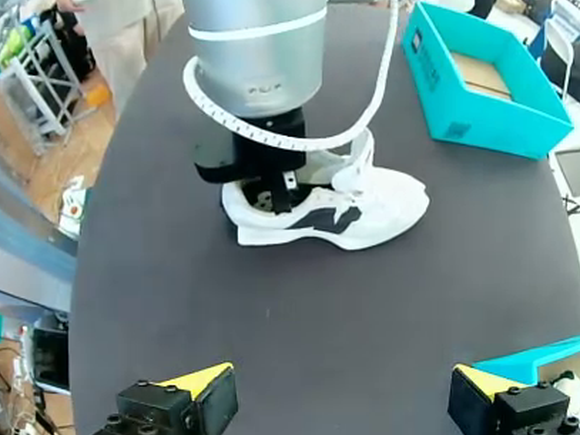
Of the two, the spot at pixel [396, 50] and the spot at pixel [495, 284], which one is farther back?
The spot at pixel [396, 50].

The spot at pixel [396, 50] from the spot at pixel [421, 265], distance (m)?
0.561m.

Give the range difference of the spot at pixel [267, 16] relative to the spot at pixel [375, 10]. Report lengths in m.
-0.603m.

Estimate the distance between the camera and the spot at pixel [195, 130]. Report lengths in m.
0.530m.

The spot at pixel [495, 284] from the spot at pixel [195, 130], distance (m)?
0.590m.

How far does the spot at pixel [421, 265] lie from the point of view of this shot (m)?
0.413m.

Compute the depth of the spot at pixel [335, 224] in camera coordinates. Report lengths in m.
0.389m.

